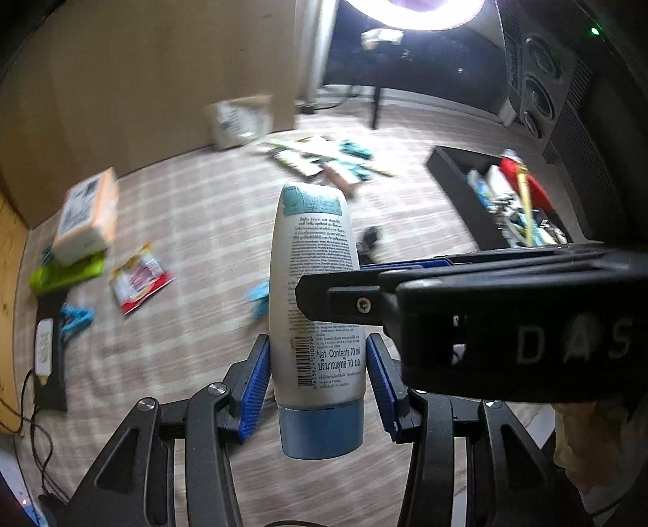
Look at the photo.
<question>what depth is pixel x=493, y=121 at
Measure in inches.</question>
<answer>26.3 inches.</answer>
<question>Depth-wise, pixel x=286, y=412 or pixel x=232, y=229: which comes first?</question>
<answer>Pixel x=286, y=412.</answer>
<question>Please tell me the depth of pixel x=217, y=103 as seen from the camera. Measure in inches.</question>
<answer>10.8 inches.</answer>
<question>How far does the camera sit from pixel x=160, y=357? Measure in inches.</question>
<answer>7.4 inches.</answer>
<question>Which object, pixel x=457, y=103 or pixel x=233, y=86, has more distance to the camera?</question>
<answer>Pixel x=457, y=103.</answer>
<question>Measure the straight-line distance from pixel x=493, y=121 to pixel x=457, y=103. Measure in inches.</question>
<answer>9.6 inches.</answer>
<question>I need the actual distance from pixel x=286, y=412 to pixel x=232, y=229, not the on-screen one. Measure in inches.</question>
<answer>8.5 inches.</answer>
